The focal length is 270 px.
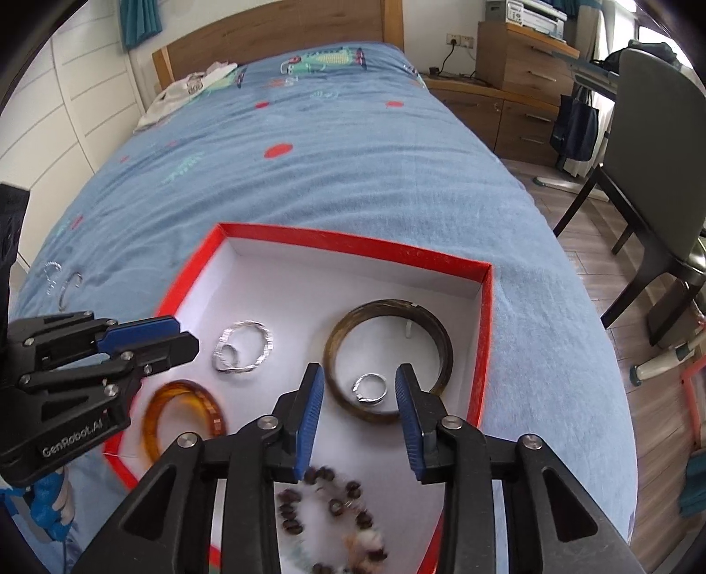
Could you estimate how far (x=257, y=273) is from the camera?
7.99 inches

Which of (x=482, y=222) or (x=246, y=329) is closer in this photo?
(x=246, y=329)

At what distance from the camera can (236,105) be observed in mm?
597

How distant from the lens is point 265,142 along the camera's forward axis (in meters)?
0.372

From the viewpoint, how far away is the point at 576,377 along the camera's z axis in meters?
0.138

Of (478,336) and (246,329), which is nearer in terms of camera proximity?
(478,336)

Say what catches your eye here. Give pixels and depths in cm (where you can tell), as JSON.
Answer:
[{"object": "amber bangle", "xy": [183, 417]}, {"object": "dark bangle", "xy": [388, 358]}, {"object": "box", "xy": [294, 294], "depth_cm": 18.9}, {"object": "small silver ring", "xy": [369, 389]}, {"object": "bead bracelet", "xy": [331, 508]}, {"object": "twisted silver bangle", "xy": [247, 347]}]

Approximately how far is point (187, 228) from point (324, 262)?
0.188 metres

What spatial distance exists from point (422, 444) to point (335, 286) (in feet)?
0.434

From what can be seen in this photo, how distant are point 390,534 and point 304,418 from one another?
9.1 cm

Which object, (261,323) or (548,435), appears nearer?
(548,435)

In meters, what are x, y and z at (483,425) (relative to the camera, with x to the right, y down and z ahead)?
(0.069, 0.069, 0.130)

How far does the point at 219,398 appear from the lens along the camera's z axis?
0.153 m

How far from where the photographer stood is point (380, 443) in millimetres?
132

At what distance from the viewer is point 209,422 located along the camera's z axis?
0.138 meters

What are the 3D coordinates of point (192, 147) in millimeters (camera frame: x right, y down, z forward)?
(-350, -322, 424)

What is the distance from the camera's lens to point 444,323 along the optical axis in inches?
6.33

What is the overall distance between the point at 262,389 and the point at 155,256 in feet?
0.685
